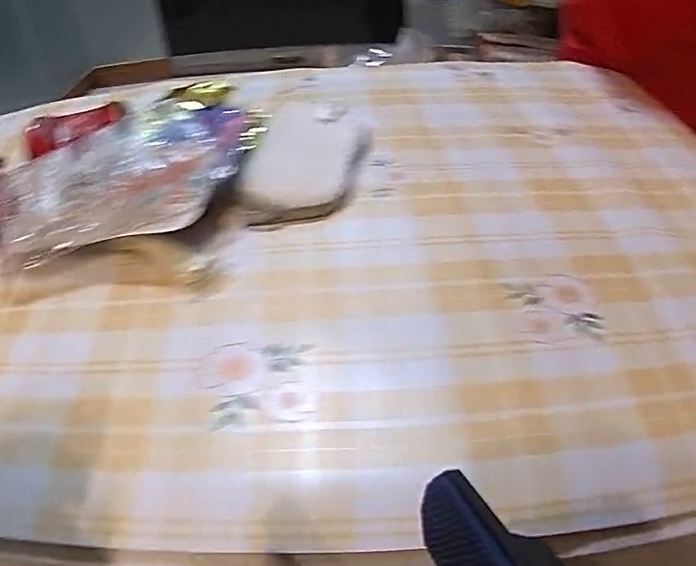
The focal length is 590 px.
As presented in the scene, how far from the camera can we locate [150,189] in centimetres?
39.3

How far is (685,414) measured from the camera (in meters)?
0.286

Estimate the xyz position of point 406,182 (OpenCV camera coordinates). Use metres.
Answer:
(0.049, -0.079, 0.467)

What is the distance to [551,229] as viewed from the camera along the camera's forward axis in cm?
41.7

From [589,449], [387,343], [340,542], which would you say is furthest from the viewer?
[387,343]

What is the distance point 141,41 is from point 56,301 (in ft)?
6.473

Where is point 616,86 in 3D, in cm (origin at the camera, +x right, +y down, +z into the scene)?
(34.3, -23.5, 64.4)

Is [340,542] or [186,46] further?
[186,46]

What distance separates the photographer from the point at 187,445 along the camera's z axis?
278 millimetres

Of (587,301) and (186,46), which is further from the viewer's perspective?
(186,46)

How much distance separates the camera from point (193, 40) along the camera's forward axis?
2.026 metres

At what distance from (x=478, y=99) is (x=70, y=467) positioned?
52.5cm

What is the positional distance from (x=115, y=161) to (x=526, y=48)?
1.337 metres

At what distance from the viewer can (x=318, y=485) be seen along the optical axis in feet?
0.861

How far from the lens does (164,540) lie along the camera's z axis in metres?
0.238

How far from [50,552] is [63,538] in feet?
0.034

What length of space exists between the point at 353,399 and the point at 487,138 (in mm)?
323

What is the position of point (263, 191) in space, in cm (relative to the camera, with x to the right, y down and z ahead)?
(-6.1, -6.8, 42.9)

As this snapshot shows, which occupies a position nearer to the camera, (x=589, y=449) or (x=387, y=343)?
(x=589, y=449)

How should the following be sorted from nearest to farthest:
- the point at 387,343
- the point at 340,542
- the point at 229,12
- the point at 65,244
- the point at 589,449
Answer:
1. the point at 340,542
2. the point at 589,449
3. the point at 387,343
4. the point at 65,244
5. the point at 229,12

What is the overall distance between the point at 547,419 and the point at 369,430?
9.4 cm

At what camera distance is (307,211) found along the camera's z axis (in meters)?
0.432

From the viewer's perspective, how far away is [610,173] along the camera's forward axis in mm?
481
